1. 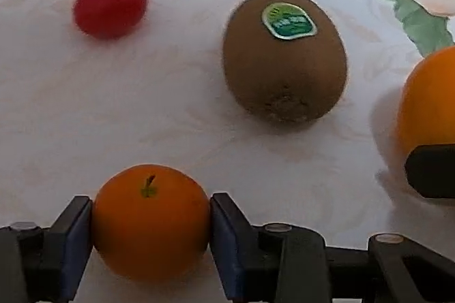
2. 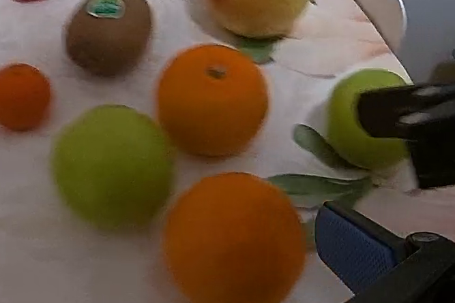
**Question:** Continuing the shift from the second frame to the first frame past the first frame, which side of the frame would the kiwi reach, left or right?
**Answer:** Right

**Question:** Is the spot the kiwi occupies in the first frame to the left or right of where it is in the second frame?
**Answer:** Right

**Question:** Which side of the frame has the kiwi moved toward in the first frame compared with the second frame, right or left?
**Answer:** Right

